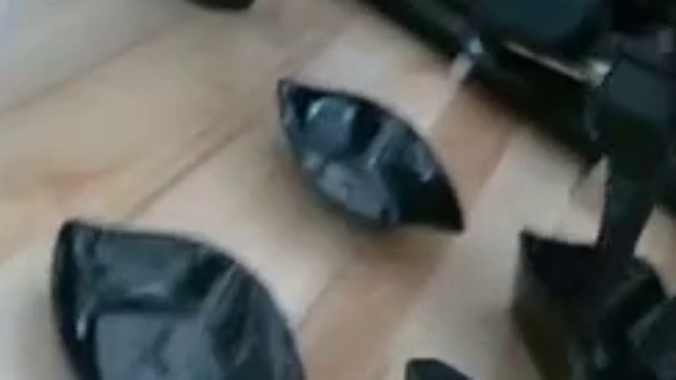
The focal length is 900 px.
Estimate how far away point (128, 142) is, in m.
0.40
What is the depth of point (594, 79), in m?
0.30
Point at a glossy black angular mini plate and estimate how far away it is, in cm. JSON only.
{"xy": [594, 367], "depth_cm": 38.1}
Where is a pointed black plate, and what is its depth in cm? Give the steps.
Position in the image: (167, 314)
Endpoints: (55, 320), (297, 353)
Size in the image = √((297 - 55)² + (353 - 320)²) = 244 px
Real size ≈ 8.2 cm
Distance = focal length × real size / size in the image = 900 × 8.2 / 244 = 30.2 cm
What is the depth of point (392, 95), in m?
0.51
